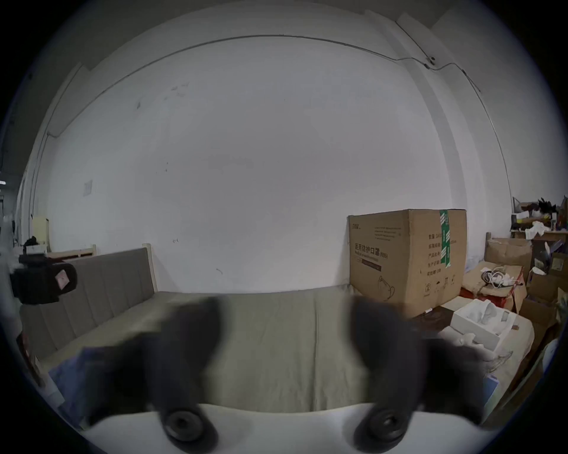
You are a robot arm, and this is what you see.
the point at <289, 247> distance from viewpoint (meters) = 1.125
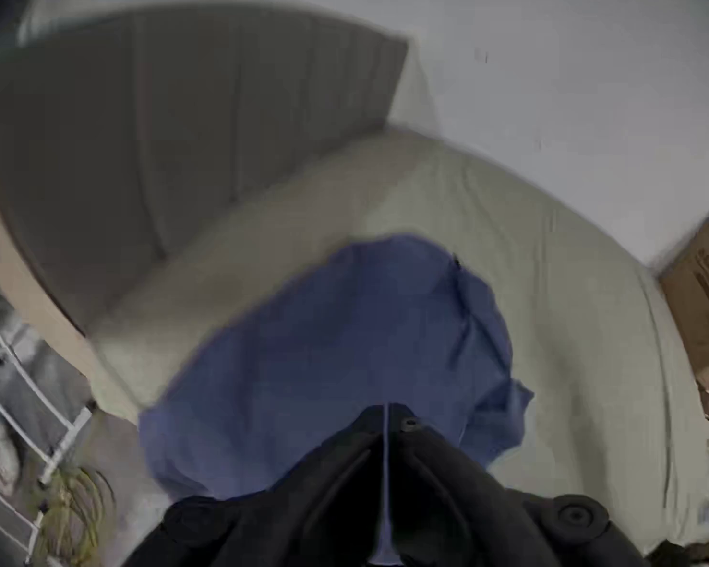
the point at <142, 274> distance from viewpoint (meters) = 0.296
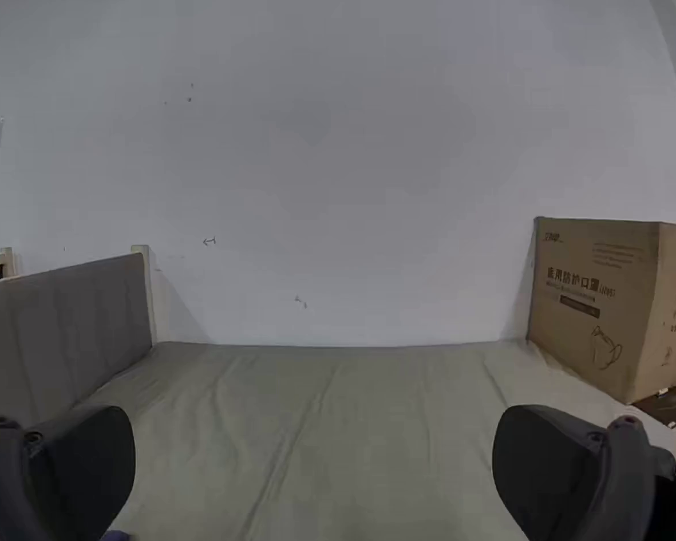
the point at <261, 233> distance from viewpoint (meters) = 1.124
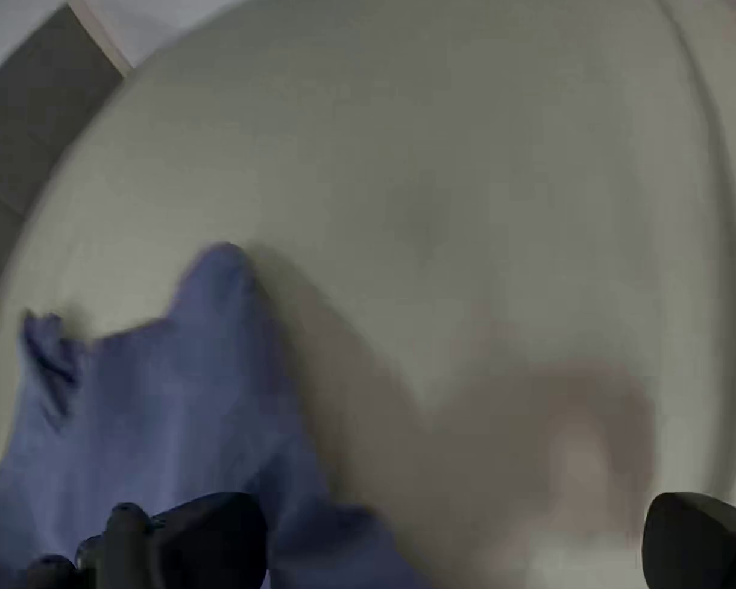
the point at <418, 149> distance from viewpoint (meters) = 0.131
